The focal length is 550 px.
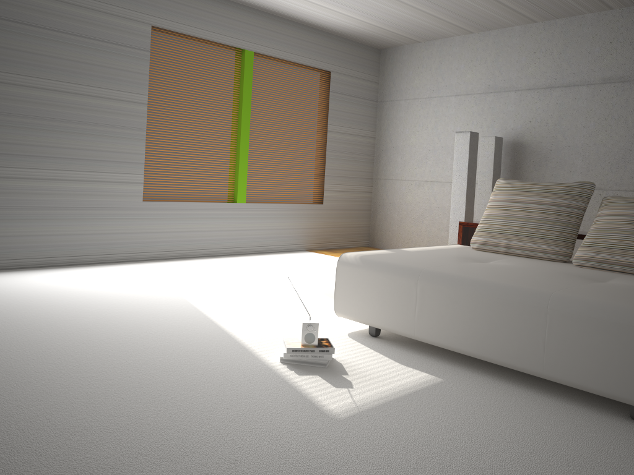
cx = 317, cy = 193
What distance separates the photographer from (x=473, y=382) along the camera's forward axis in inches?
112

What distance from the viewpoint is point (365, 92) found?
334 inches

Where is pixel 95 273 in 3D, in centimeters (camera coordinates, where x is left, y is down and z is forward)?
(211, 76, 523)

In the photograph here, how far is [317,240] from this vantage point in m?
7.94

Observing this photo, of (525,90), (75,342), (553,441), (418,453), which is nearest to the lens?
(418,453)

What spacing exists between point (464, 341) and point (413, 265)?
56cm

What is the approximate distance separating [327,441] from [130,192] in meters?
4.45

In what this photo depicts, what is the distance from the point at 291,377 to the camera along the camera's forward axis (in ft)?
9.10

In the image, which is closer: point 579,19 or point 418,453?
point 418,453

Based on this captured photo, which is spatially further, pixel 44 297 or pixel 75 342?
pixel 44 297

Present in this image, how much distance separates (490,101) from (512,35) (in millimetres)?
869

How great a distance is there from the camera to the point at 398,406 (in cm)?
249

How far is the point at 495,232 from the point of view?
4.27 metres

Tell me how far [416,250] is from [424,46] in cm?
479

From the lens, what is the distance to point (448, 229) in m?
7.70

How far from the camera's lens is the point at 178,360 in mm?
2932

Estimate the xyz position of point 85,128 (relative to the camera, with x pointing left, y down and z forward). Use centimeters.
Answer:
(235, -66, 556)

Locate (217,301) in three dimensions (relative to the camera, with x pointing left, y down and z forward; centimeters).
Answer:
(79, 86, 435)

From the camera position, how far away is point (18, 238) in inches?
204

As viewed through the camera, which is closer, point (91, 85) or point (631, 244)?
point (631, 244)

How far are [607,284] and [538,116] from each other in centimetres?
414

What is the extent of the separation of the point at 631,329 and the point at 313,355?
1.54 metres

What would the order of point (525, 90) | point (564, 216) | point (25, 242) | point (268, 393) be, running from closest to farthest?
point (268, 393), point (564, 216), point (25, 242), point (525, 90)
